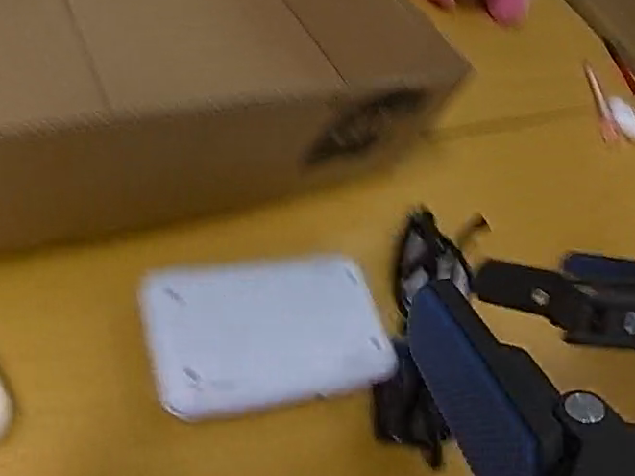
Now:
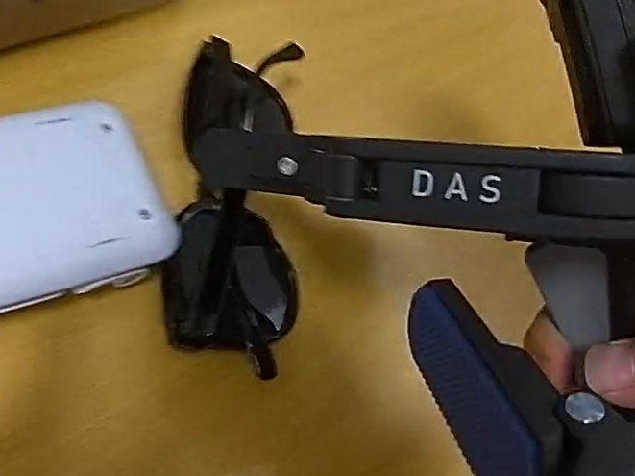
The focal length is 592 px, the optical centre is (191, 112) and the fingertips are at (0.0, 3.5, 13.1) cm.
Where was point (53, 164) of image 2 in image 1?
[314, 303]
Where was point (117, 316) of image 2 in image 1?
[342, 417]
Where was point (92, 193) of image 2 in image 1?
[341, 327]
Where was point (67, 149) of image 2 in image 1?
[324, 292]
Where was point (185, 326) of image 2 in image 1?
[391, 427]
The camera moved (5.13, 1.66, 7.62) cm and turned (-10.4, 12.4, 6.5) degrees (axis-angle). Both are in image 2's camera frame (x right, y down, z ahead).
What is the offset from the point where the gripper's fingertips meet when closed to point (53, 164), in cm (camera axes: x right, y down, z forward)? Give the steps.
Same point in image 1: (314, 303)
Lens distortion: too large to triangulate
Estimated depth ≈ 19.3 cm
Right of the camera = (x − centre x) × depth / focal length = (53 − 191) × 19.3 / 592 = -4.5 cm
Down from the camera = (y − centre y) × depth / focal length = (164 − 112) × 19.3 / 592 = 1.7 cm
Offset = (right, down, depth) − fingertips = (-4.5, 1.7, 19.3) − (0.0, 3.5, 13.1) = (-4.5, -1.8, 6.2) cm
Would the fingertips close on that exact spot? no
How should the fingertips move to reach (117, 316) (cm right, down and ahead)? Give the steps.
Same point in image 1: (342, 417)
Lens distortion: too large to triangulate
Estimated depth ≈ 19.6 cm
Right of the camera ≈ -2.5 cm
Down from the camera ≈ 7.1 cm
Offset = (right, down, depth) − fingertips = (-2.5, 7.1, 19.6) − (0.0, 3.5, 13.1) = (-2.5, 3.6, 6.5) cm
Would the fingertips close on that exact spot? no
